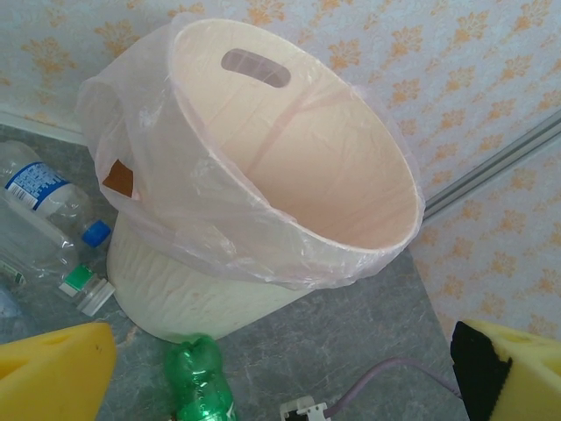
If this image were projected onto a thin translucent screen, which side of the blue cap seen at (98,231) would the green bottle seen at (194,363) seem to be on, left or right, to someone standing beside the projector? Right.
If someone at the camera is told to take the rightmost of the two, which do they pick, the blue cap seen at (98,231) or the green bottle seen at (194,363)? The green bottle.
